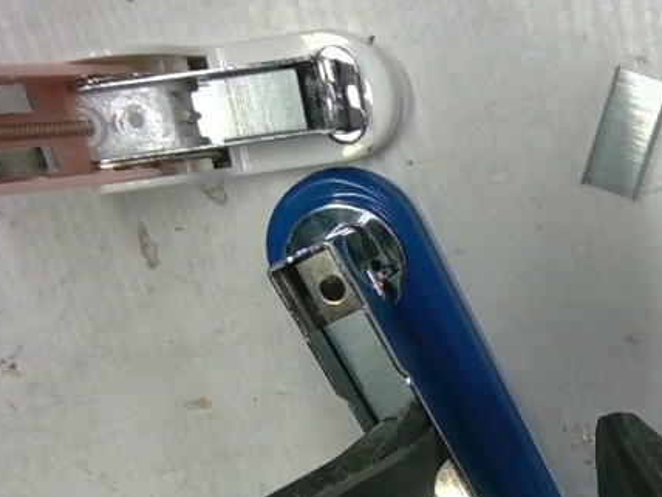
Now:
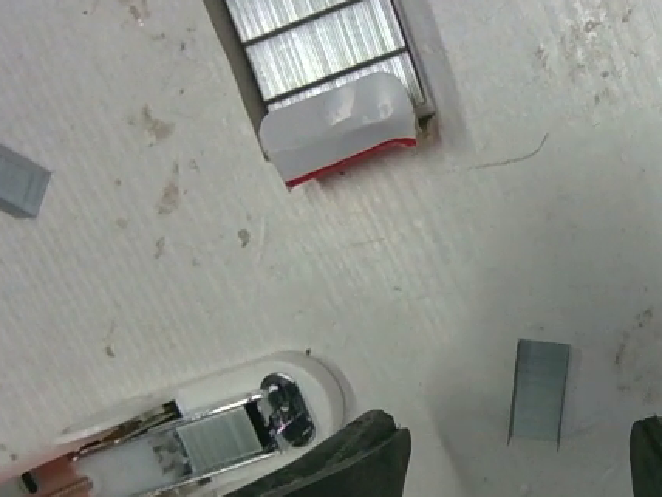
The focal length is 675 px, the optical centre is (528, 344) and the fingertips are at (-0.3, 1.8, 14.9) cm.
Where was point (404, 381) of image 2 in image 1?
[477, 94]
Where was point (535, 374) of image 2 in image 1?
[625, 115]
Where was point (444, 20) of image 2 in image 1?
out of view
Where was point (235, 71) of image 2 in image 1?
out of view
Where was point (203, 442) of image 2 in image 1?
[231, 106]
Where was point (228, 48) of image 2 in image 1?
out of view
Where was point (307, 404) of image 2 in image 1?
[364, 91]
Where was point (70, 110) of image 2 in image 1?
out of view
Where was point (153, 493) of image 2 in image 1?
[161, 156]
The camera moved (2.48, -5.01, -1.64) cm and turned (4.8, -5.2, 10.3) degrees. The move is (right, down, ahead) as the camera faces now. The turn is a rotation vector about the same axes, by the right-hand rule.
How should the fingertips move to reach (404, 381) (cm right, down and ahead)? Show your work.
In image 1: (477, 94)
Lens distortion: small
With the camera's turn undone = (477, 94) rotated by (-4.8, 5.2, -10.3) degrees = (501, 165)
Parallax in y = 165 - 381 = -216 px
Pixels from centre = 165 - 344 = -179 px
Depth = (focal length * move down - pixels from centre * move ahead) / parallax = (675 * (-5.01) - (-179) * (-1.64)) / (-216) = (-3381.75 - 293.56) / (-216) = -3675.31 / (-216) = 17.0 cm
Right of the camera = (x - centre x) * depth / focal length = (404 - 528) * 17.0 / 675 = -3.1 cm
Down from the camera = (y - centre y) * depth / focal length = (381 - 344) * 17.0 / 675 = 0.9 cm
Offset = (right, down, depth) - fingertips = (-3.1, 0.9, 17.0) - (-0.3, 1.8, 14.9) = (-2.8, -0.9, 2.1) cm
Between the fingers? no
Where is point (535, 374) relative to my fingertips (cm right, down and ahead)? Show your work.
In image 1: (625, 115)
Lens distortion: small
With the camera's turn undone = (625, 115) rotated by (-4.8, 5.2, -10.3) degrees = (648, 155)
Parallax in y = 155 - 374 = -219 px
Pixels from centre = 155 - 344 = -189 px
Depth = (focal length * move down - pixels from centre * move ahead) / parallax = (675 * (-5.01) - (-189) * (-1.64)) / (-219) = (-3381.75 - 309.96) / (-219) = -3691.71 / (-219) = 16.9 cm
Right of the camera = (x - centre x) * depth / focal length = (535 - 528) * 16.9 / 675 = 0.2 cm
Down from the camera = (y - centre y) * depth / focal length = (374 - 344) * 16.9 / 675 = 0.8 cm
Offset = (right, down, depth) - fingertips = (0.2, 0.8, 16.9) - (-0.3, 1.8, 14.9) = (0.5, -1.0, 2.0) cm
Between the fingers? no
